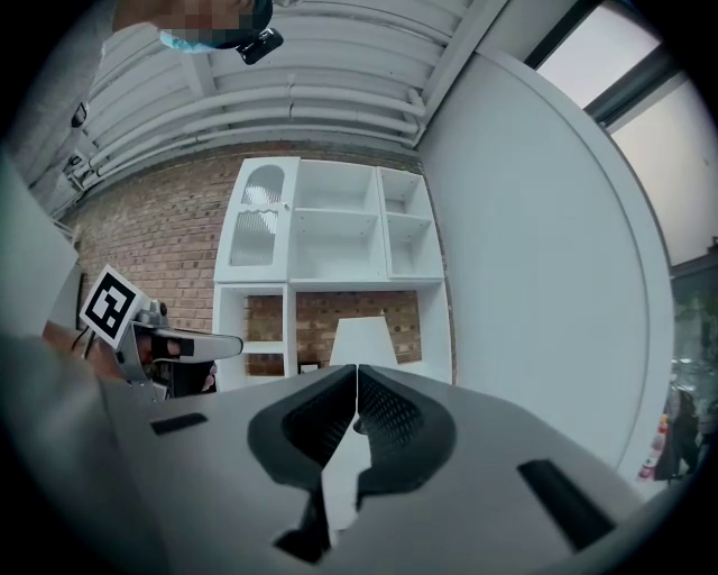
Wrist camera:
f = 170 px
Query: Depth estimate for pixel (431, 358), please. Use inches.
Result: Approximately 32 in.
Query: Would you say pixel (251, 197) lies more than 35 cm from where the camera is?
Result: Yes.
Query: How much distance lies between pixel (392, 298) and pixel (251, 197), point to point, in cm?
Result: Approximately 90 cm.
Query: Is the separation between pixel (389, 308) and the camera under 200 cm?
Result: Yes.
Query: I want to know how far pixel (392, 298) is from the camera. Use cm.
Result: Approximately 101 cm.
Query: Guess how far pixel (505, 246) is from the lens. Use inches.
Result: Approximately 27 in.
